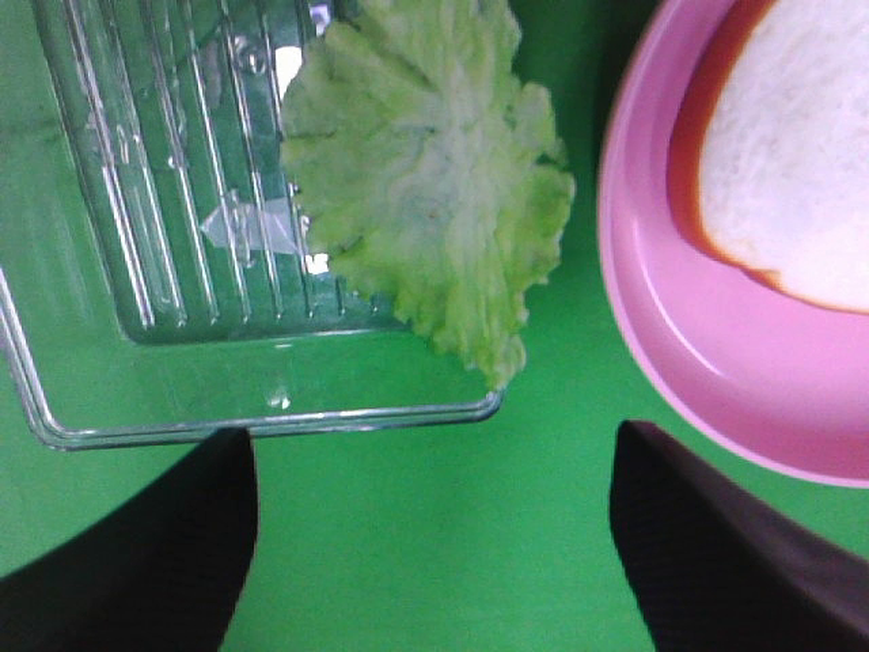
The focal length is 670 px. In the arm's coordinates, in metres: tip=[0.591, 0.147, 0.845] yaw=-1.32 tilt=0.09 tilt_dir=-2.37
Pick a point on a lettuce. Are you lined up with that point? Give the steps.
Lettuce: pixel (424, 156)
Spot straight below the gripper: (413, 263)
Gap right in the image ≈ 0.002 m
Gap up in the image ≈ 0.033 m
Image right, in the arm's axes = (cos(yaw), sin(yaw)) = (cos(-1.32), sin(-1.32)) = (0.248, -0.969)
Image up, in the arm's axes = (-sin(yaw), cos(yaw)) = (0.969, 0.248)
Move = gap right · image right + gap up · image up = 0.002 · (0.248, -0.969) + 0.033 · (0.969, 0.248) = (0.032, 0.006) m
New position = tip + move = (0.591, 0.147) + (0.032, 0.006) = (0.623, 0.153) m
Length of the move = √(0.032² + 0.006²) = 0.033 m
Lined up (within 0.02 m)? 0.033 ≥ 0.02, so no
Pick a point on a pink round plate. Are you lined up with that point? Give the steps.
Pink round plate: pixel (765, 370)
Spot straight below the gripper: (413, 263)
Gap right in the image ≈ 0.121 m
Gap up in the image ≈ -0.040 m
Image right, in the arm's axes = (cos(yaw), sin(yaw)) = (cos(-1.32), sin(-1.32)) = (0.248, -0.969)
Image up, in the arm's axes = (-sin(yaw), cos(yaw)) = (0.969, 0.248)
Move = gap right · image right + gap up · image up = 0.121 · (0.248, -0.969) + (-0.040) · (0.969, 0.248) = (-0.009, -0.127) m
New position = tip + move = (0.591, 0.147) + (-0.009, -0.127) = (0.582, 0.020) m
Length of the move = √((-0.009)² + (-0.127)²) = 0.127 m
Lined up (within 0.02 m)? 0.127 ≥ 0.02, so no
